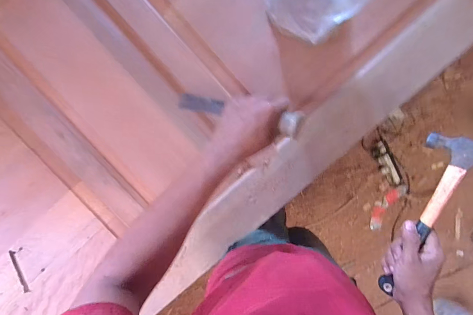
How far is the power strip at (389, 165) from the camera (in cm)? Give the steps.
Opposite edges: (376, 142), (398, 185)
Physical size ≈ 23.7 cm
Size in pixels = sqrt((398 - 376)^2 + (185 - 142)^2) = 48 px
Focal length ≈ 270 px
Distance from the camera = focal length * physical size / size in pixels = 270 * 23.7 / 48 = 133.3 cm
